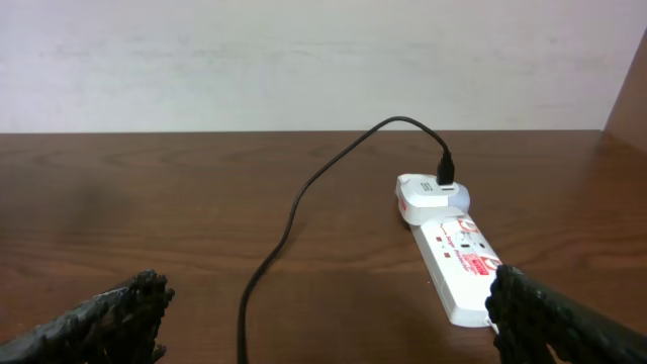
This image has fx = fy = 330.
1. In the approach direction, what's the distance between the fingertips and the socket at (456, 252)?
~18.2 centimetres
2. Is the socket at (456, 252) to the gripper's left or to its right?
Right
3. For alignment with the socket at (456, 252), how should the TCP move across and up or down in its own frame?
Right: 12.7 centimetres and down: 11.9 centimetres
